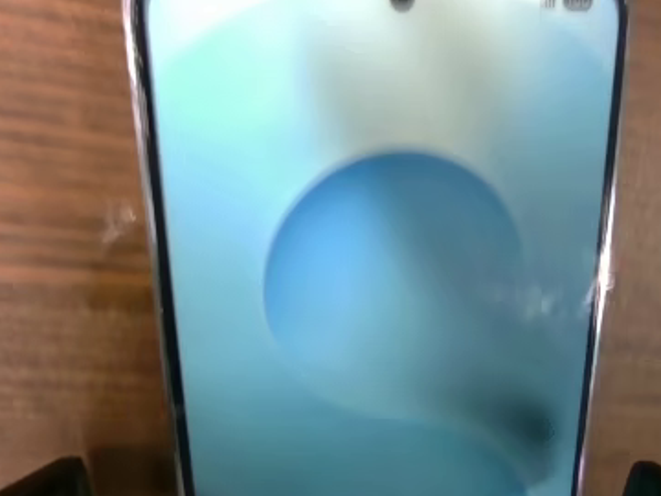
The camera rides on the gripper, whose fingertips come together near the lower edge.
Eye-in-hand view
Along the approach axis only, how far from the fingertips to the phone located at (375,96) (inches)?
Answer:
About 0.6 inches along the axis.
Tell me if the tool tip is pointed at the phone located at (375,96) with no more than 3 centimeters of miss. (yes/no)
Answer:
No.
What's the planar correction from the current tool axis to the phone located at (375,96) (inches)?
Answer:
Shift 0.1 inches to the right and 2.3 inches up.
